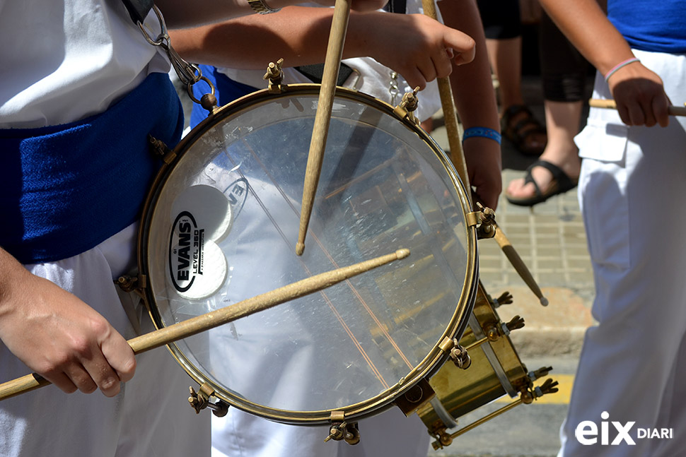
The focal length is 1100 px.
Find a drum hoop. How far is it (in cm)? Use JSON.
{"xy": [389, 392], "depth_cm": 116.4}
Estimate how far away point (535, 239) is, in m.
2.600
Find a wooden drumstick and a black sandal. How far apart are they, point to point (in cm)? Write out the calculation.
Wooden drumstick: pixel (518, 264), depth ≈ 142.5 cm
Black sandal: pixel (553, 189), depth ≈ 278.3 cm
Offset across the image ≈ 33.9 cm
Depth offset = 278.3 − 142.5 = 135.8 cm
Total distance = √(offset across the image² + depth offset²) = √(33.9² + 135.8²) = 140.0 cm
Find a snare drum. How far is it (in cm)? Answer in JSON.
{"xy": [351, 223], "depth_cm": 119.3}
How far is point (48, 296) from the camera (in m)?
1.032
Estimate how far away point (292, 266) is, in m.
1.193
